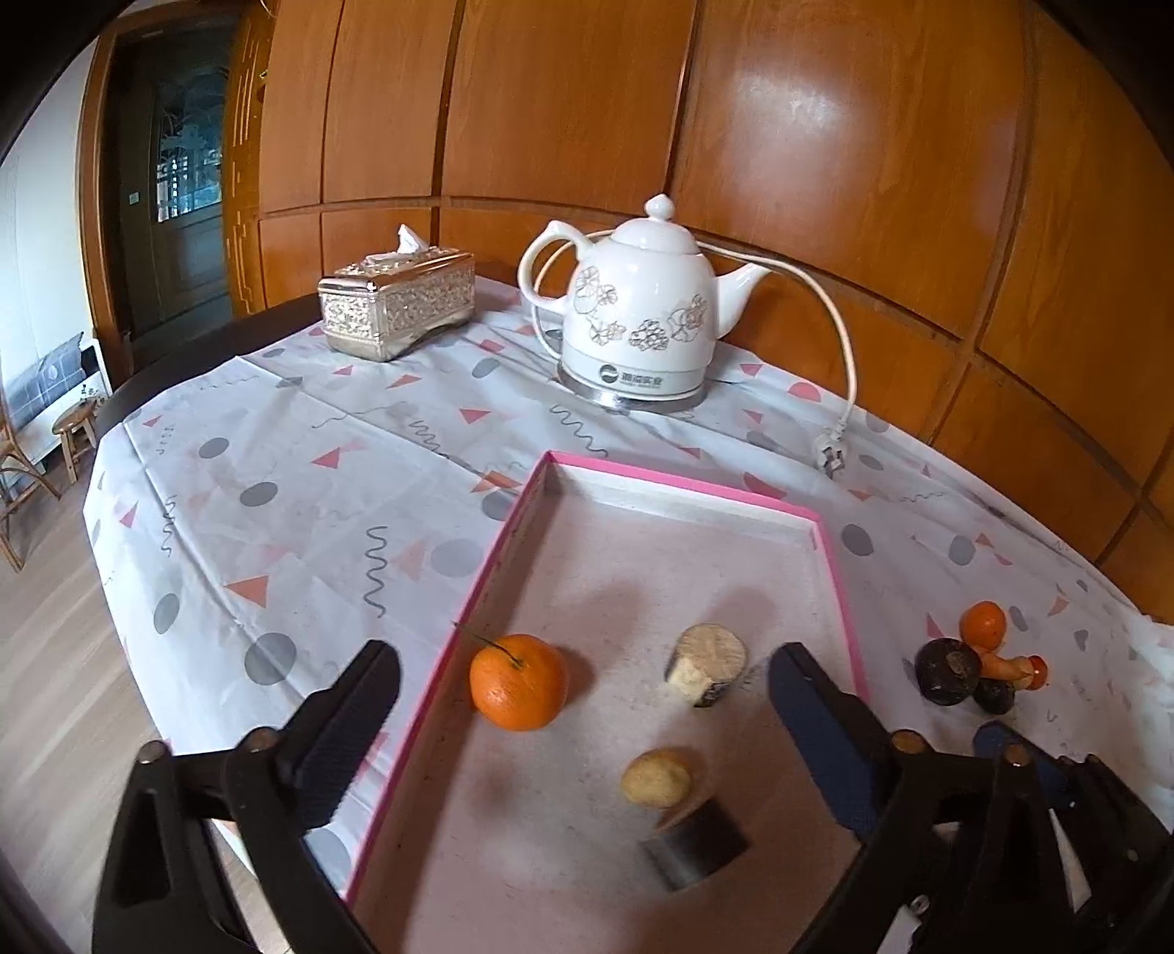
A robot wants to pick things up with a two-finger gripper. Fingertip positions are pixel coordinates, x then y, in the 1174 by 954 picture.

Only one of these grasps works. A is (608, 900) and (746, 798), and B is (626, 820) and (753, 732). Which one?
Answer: A

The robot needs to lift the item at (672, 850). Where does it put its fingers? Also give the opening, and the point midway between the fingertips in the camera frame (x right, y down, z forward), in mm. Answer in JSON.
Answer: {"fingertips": [[654, 799], [715, 897]], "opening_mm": 50, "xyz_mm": [38, 128, 132]}

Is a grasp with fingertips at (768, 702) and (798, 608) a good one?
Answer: No

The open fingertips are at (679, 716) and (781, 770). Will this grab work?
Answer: No

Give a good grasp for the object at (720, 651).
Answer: [[652, 641], [747, 699]]

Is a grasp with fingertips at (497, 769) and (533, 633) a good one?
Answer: Yes

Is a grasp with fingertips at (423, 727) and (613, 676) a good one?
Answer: No

